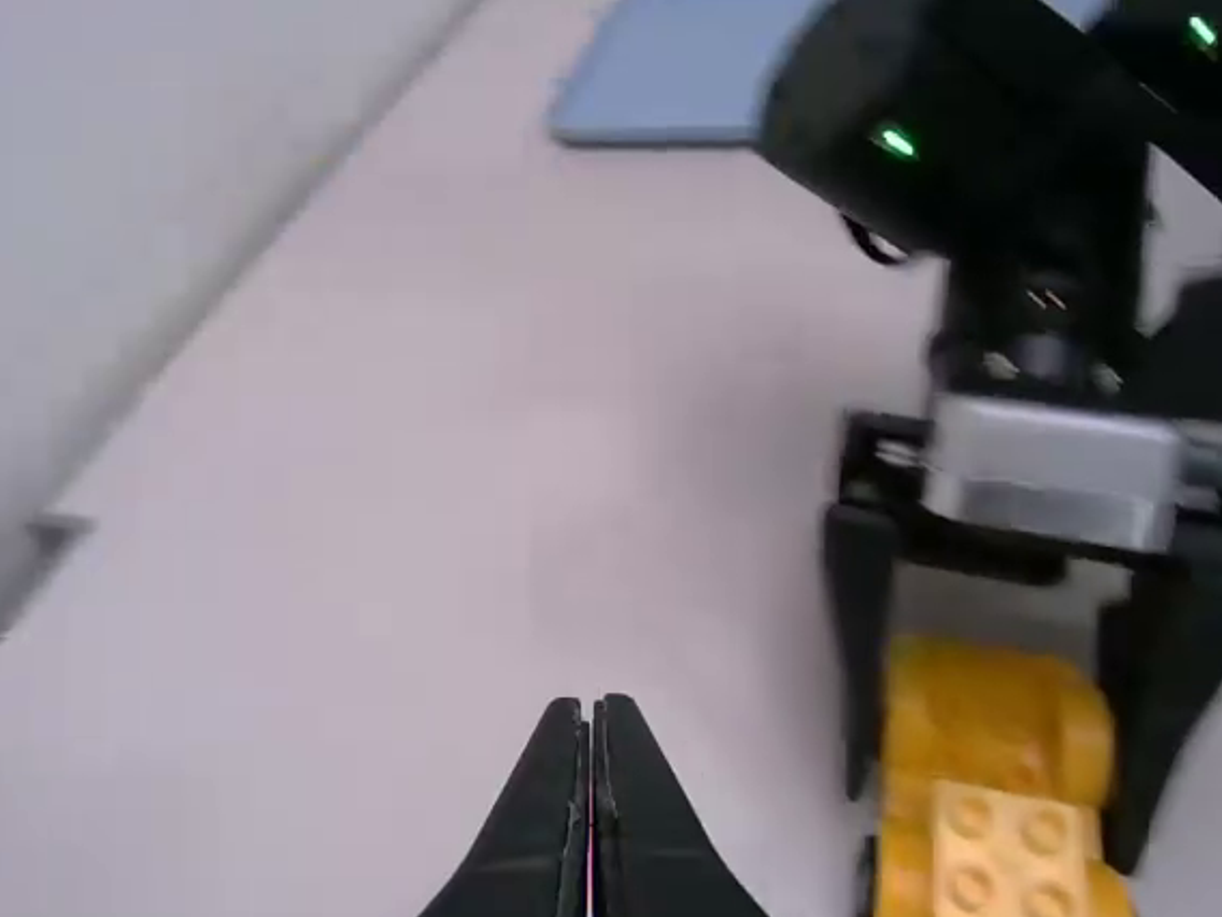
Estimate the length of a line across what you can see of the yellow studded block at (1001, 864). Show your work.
Real size: about 3.4 cm
Endpoints: (932, 864), (1085, 864)
Apparent size = 1085 - 932 = 153 px
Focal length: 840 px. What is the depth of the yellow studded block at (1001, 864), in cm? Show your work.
Depth = focal length * real size / apparent size = 840 * 3.4 / 153 = 18.7 cm
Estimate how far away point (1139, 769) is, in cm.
20.2
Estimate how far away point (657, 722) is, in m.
0.27
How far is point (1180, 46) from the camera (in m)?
0.22
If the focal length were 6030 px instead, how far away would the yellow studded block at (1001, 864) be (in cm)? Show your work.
Depth = focal length * real size / apparent size = 6030 * 3.4 / 153 = 134.0 cm
